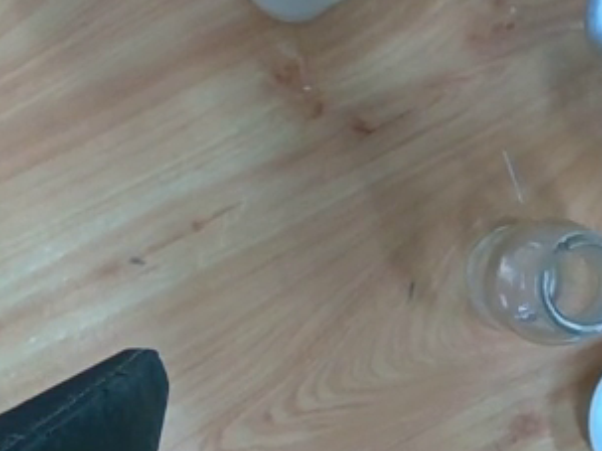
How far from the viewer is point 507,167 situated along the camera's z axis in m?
0.352

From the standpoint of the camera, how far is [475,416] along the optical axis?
0.348 m

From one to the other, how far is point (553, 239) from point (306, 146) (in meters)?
0.113

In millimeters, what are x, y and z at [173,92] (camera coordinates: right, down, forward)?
(-48, -52, 349)

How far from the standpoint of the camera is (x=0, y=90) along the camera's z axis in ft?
1.138

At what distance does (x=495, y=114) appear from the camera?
13.88 inches

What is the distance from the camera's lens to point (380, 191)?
1.149 ft

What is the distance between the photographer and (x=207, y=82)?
349 mm

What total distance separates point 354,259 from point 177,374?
3.29 inches

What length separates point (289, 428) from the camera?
0.346 meters

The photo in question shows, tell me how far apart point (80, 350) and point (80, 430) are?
0.235m

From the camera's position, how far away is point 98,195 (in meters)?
0.347

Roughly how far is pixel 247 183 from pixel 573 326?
143 millimetres

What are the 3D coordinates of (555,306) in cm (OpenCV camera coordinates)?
(8.3, 2.7, 27.2)

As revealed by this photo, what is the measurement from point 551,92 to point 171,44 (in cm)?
15.5

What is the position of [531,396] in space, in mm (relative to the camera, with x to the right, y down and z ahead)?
(97, 72, 349)

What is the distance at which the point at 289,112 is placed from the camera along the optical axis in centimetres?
35.0

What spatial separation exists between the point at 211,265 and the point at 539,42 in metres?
0.163
